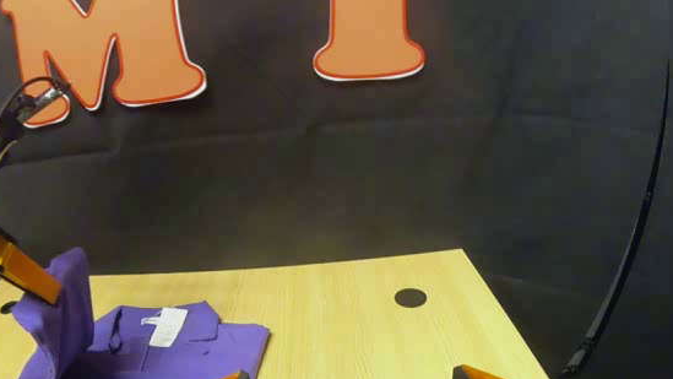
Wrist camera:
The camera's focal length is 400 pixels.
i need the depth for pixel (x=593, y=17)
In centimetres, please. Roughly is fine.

48 centimetres

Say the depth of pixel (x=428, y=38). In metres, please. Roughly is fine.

0.52 metres

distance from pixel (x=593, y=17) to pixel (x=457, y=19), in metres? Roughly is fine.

0.24 metres

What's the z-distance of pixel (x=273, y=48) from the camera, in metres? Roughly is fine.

0.51 metres

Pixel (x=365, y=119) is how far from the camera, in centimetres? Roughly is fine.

59 centimetres

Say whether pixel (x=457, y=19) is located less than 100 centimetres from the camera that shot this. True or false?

True

